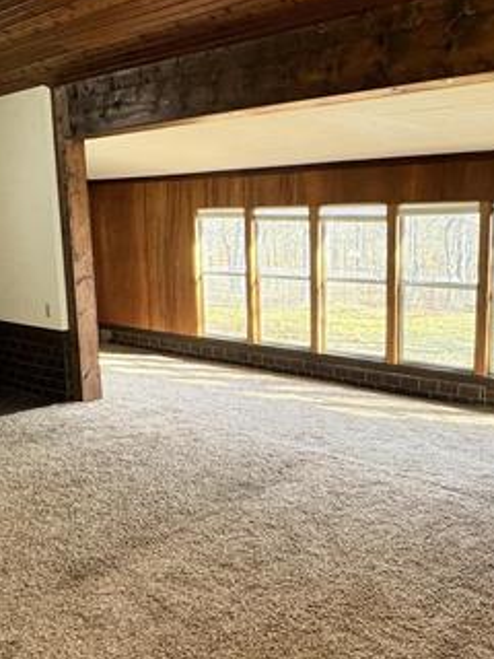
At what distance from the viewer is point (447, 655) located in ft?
7.04

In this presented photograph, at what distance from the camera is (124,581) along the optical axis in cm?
278

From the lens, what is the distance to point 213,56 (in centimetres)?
414

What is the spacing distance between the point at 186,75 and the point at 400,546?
10.5 ft

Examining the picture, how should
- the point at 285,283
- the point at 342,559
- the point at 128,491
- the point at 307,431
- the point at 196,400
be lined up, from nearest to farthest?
the point at 342,559 → the point at 128,491 → the point at 307,431 → the point at 196,400 → the point at 285,283

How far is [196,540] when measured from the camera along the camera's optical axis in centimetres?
311

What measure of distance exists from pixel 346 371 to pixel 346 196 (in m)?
1.70

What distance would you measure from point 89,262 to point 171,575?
11.5ft

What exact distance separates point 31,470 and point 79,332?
1753mm

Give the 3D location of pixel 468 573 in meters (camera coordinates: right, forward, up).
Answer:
(0.94, 2.64, -1.03)

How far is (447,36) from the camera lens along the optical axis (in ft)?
9.85

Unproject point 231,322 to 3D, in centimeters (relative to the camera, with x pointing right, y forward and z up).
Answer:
(-13, 754, 8)

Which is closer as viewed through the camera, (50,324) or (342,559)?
(342,559)

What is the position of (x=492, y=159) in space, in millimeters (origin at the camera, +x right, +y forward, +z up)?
(2030, 5114, 1387)

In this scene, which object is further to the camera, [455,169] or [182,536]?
[455,169]

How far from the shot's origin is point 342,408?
5393 millimetres

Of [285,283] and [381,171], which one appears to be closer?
[381,171]

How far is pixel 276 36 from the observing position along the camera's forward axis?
3.76 meters

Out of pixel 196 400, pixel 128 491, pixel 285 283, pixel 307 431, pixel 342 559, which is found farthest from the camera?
pixel 285 283

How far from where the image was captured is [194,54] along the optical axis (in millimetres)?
4269

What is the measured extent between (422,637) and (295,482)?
1.55 m

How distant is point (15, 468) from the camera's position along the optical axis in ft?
13.9

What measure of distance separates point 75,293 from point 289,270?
224 centimetres
